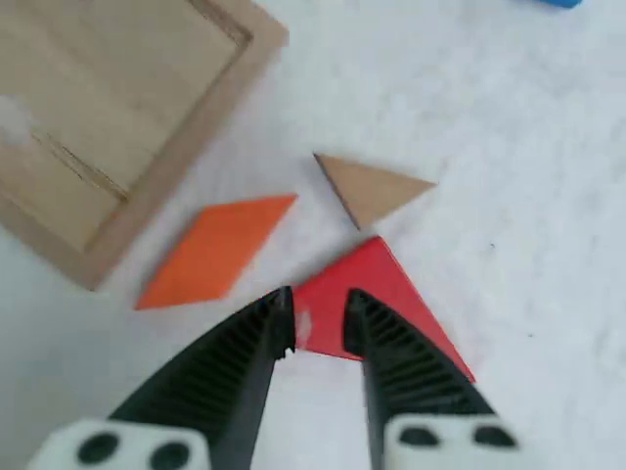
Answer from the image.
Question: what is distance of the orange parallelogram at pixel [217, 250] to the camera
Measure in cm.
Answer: 18 cm.

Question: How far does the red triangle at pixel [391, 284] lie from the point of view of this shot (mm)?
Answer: 183 mm.

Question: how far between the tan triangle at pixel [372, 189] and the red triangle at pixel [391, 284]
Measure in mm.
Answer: 40 mm.

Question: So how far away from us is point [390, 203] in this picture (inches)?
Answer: 7 in.

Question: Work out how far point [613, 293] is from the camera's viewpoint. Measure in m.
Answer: 0.19 m.

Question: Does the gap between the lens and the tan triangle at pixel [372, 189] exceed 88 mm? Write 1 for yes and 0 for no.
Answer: 1

